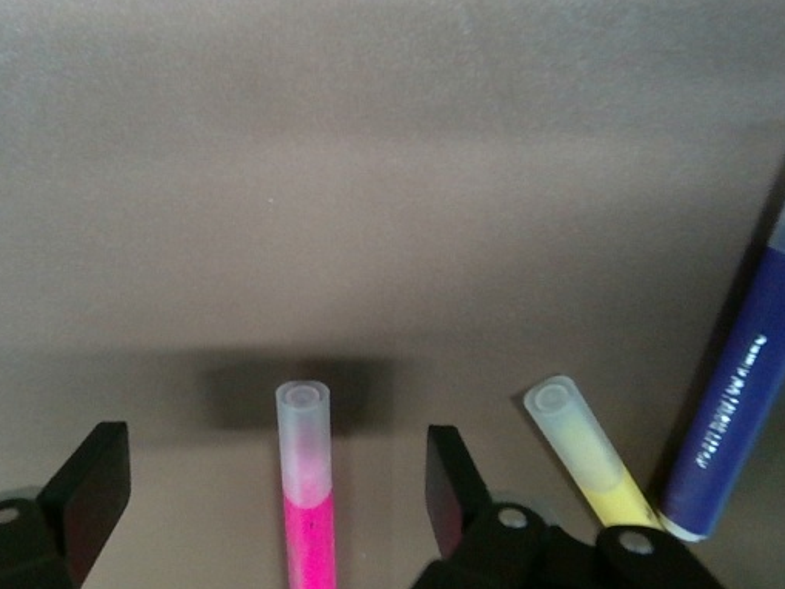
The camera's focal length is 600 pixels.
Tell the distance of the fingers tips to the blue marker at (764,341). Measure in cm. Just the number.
13.7
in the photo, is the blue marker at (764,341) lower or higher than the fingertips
higher
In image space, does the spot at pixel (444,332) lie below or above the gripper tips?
above
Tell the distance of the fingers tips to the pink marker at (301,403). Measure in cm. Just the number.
2.0
